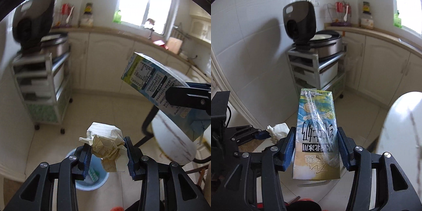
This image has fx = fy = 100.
Seen from the camera, the point at (35, 74) lies at a depth of 17.5 inches.
Seen from the camera, the wheeled shelf cart at (45, 91) lies at a depth of 21.6 inches.
Seen from the camera, the point at (64, 48) lies at a depth of 20.4 inches.
Seen from the camera, the point at (94, 95) lies at a depth of 48.2 inches.
Seen from the camera, the point at (68, 114) lies at a depth of 38.5 inches.
Seen from the camera, the point at (149, 33) lies at a depth of 42.4 inches.
The point at (180, 54) sits deeper in the scene than the point at (187, 71), by 8.0 inches.
